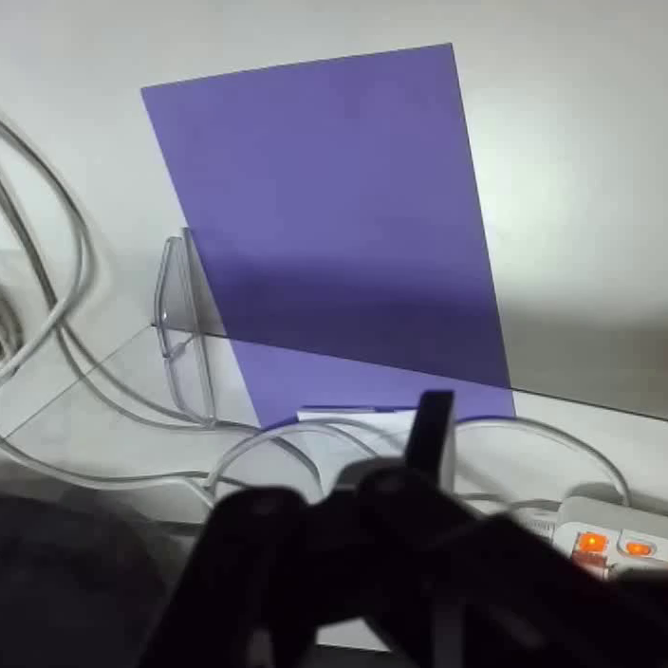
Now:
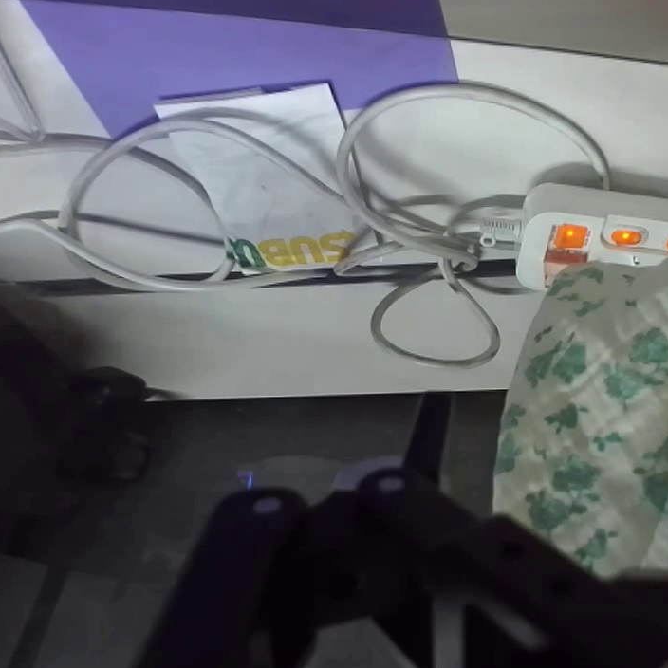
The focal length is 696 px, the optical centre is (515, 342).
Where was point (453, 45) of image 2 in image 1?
[514, 394]
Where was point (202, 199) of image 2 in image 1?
[314, 478]
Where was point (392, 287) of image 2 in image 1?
hidden
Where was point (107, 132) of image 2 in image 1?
[259, 424]
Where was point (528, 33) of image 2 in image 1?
[569, 392]
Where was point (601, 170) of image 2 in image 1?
[621, 491]
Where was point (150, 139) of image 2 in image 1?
[288, 433]
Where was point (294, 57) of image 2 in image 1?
[402, 390]
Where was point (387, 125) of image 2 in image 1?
[460, 442]
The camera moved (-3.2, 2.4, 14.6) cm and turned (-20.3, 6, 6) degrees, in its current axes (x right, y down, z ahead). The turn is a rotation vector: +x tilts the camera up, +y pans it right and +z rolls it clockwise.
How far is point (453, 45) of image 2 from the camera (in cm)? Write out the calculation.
In image 1: (514, 394)
Lens distortion: small
Corrected for the turn = (514, 394) rotated by (20.3, -6, -6) degrees = (431, 146)
Disparity in y = 146 − 45 = 101 px
Pixels from centre = 146 − 342 = -196 px
Depth = (focal length × move down − pixels from centre × move ahead) ÷ disparity = (696 × 2.4 − (-196) × 14.6) ÷ 101 = (1670.4 − (-2861.6)) ÷ 101 = 4532 ÷ 101 = 44.9 cm
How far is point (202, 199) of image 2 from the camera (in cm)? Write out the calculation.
In image 1: (314, 478)
Lens distortion: small
Corrected for the turn = (314, 478) rotated by (20.3, -6, -6) degrees = (237, 254)
Disparity in y = 254 − 199 = 55 px
Pixels from centre = 254 − 342 = -88 px
Depth = (focal length × move down − pixels from centre × move ahead) ÷ disparity = (696 × 2.4 − (-88) × 14.6) ÷ 55 = (1670.4 − (-1284.8)) ÷ 55 = 2955.2 ÷ 55 = 53.7 cm
